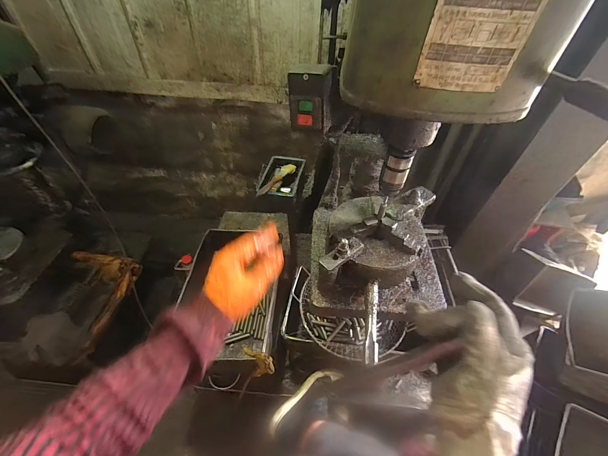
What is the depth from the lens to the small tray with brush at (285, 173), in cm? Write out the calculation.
Opposite edges: (257, 196), (305, 159)
Physical size parallel to the image plane ≈ 15.8 cm
Size in the image = √((305 - 257)² + (196 - 159)²) = 61 px
Focal length ≈ 280 px
Distance = focal length × physical size / size in the image = 280 × 15.8 / 61 = 72.5 cm
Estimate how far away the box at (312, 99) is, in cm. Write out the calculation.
Opposite edges: (310, 64), (308, 130)
Physical size parallel to the image plane ≈ 10.0 cm
Size in the image = √((310 - 308)² + (130 - 64)²) = 66 px
Distance = focal length × physical size / size in the image = 280 × 10.0 / 66 = 42.4 cm
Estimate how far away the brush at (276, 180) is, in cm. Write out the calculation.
Opposite edges: (255, 195), (295, 165)
Physical size parallel to the image plane ≈ 12.5 cm
Size in the image = √((295 - 255)² + (195 - 165)²) = 50 px
Distance = focal length × physical size / size in the image = 280 × 12.5 / 50 = 70.0 cm
